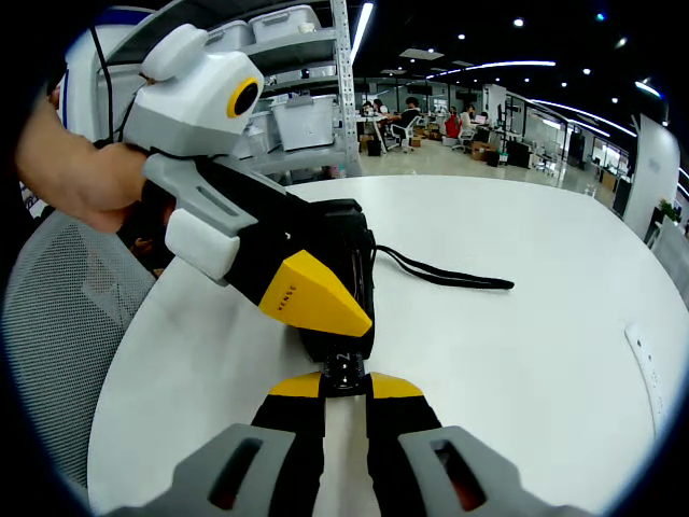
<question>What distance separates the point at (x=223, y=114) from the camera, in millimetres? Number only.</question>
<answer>100</answer>
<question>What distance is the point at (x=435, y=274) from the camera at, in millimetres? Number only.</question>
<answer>193</answer>
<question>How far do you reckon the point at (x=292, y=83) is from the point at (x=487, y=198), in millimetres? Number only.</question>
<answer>2088</answer>
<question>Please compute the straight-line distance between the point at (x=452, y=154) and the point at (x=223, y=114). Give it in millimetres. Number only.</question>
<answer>4715</answer>
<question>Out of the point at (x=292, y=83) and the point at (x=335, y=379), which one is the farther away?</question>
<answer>point at (x=292, y=83)</answer>
